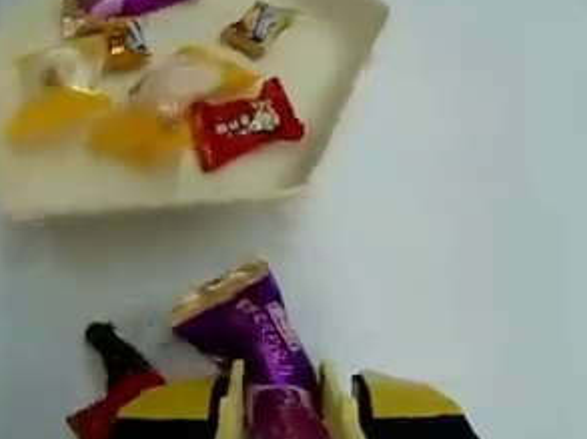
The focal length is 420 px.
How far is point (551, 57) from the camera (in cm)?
24.4
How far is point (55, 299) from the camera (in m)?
0.148
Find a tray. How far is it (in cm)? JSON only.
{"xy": [321, 53], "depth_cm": 21.2}
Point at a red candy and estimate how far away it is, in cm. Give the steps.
Pixel: (235, 127)
Edges: (195, 140), (291, 105)
Apparent size = √((291 − 195)² + (140 − 105)²) = 102 px
Physical size ≈ 4.3 cm
Distance = focal length × physical size ÷ apparent size = 420 × 4.3 ÷ 102 = 17.7 cm
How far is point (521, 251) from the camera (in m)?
0.172
